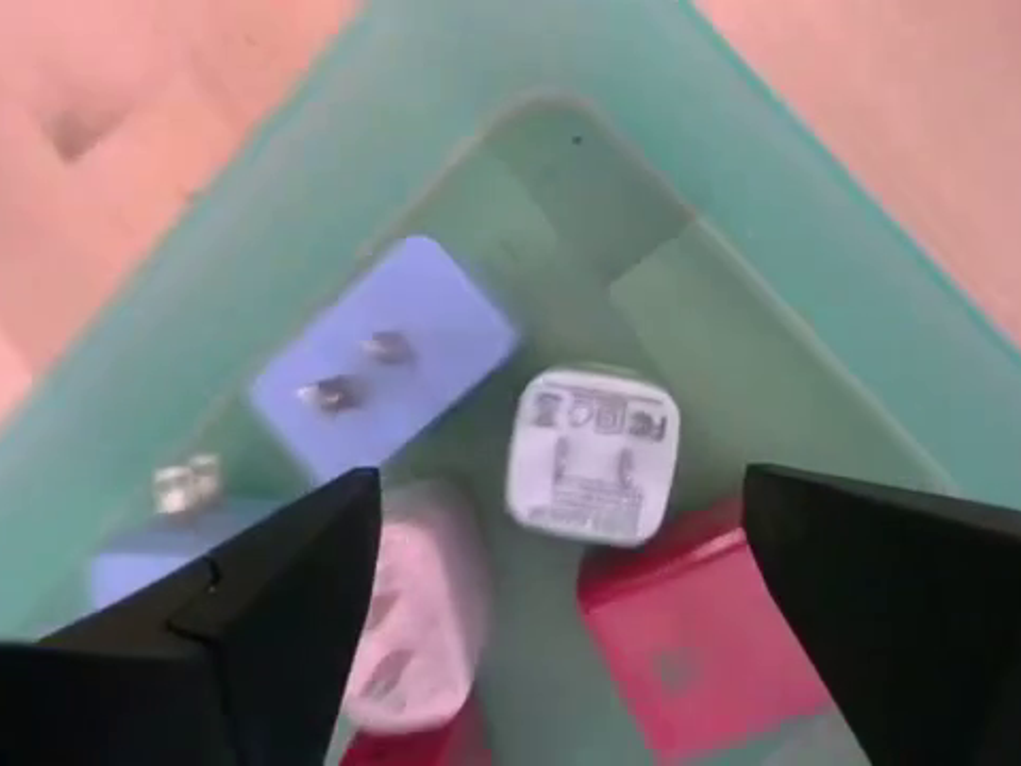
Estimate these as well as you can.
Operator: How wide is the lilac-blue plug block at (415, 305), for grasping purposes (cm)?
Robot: Maybe 2.7 centimeters.
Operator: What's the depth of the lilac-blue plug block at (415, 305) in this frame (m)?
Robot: 0.121 meters, roughly.
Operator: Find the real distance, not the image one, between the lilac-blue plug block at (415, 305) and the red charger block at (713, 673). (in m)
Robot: They're about 0.102 meters apart.
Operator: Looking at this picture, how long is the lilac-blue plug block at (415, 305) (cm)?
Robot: That's around 4.5 centimeters.
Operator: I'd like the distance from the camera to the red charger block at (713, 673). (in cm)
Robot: It's roughly 14.9 centimeters from the lens.
